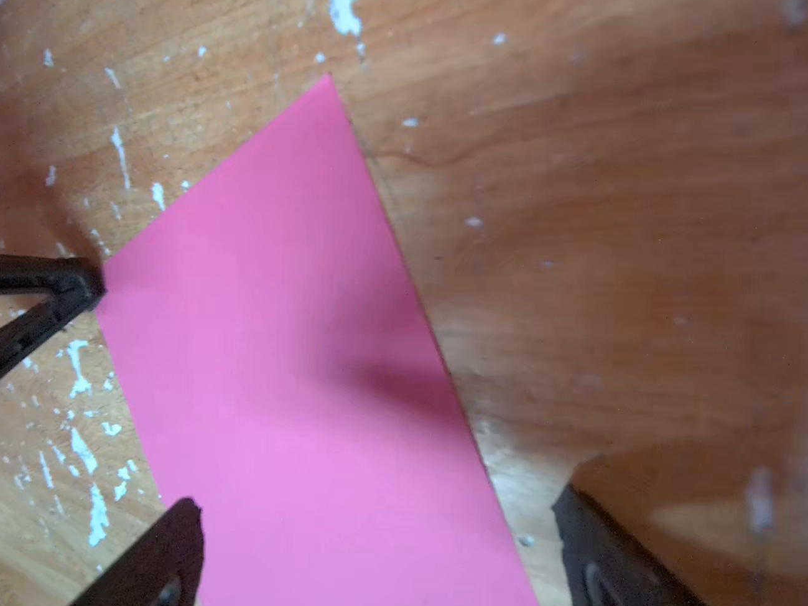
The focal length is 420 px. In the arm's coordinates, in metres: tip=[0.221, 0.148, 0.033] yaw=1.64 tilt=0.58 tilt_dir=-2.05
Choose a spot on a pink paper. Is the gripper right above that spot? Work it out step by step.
Pink paper: pixel (288, 386)
Going straight down, the gripper lands at: (424, 468)
Error right in the picture ≈ -0.046 m
Error up in the picture ≈ 0.012 m
Picture right, in the arm's axes = (cos(yaw), sin(yaw)) = (cos(1.64), sin(1.64)) = (-0.069, 0.998)
Picture up, in the arm's axes = (-sin(yaw), cos(yaw)) = (-0.998, -0.069)
Move = error right × picture right + error up × picture up = -0.046 × (-0.069, 0.998) + 0.012 × (-0.998, -0.069) = (-0.009, -0.047) m
Goal = tip + move = (0.221, 0.148) + (-0.009, -0.047) = (0.212, 0.101) m
Length of the move = √((-0.009)² + (-0.047)²) = 0.048 m
Lined up (within 0.02 m)? 0.048 ≥ 0.02, so no
